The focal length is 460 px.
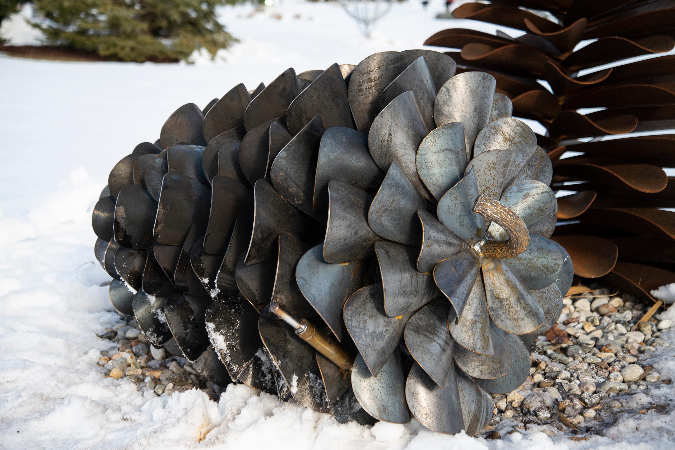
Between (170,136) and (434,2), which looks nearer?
(170,136)

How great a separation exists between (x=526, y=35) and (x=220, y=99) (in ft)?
3.52

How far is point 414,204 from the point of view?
81cm

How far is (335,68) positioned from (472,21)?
11.3 m

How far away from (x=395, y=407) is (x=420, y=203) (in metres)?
0.38

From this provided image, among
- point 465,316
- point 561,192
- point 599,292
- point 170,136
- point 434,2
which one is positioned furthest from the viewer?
point 434,2

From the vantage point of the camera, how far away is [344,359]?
0.87 m

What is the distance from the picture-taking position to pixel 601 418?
0.97 m

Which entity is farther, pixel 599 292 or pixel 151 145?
pixel 599 292

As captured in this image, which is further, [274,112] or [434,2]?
[434,2]

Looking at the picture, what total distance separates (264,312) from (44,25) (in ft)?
32.2

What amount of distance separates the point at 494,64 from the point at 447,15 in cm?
1305

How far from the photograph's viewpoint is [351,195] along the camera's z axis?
79 centimetres

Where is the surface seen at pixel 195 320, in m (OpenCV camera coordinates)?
(-0.30, 0.20, 0.99)

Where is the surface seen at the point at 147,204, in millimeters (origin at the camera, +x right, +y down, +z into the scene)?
(-417, -46, 1021)

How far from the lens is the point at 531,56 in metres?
1.46

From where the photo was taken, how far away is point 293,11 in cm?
1433

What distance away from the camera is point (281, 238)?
32.2 inches

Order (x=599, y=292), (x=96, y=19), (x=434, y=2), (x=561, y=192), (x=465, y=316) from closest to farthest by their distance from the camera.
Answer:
(x=465, y=316) → (x=599, y=292) → (x=561, y=192) → (x=96, y=19) → (x=434, y=2)

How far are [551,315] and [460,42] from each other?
1080 mm

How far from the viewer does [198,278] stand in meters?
0.93

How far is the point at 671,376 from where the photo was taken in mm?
1068

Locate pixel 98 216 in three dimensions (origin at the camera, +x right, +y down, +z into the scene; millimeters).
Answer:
(-578, -22, 1125)
